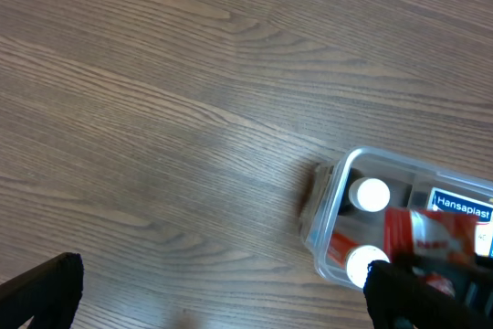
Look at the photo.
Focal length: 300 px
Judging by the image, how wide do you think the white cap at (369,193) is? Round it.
Something like 4 centimetres.
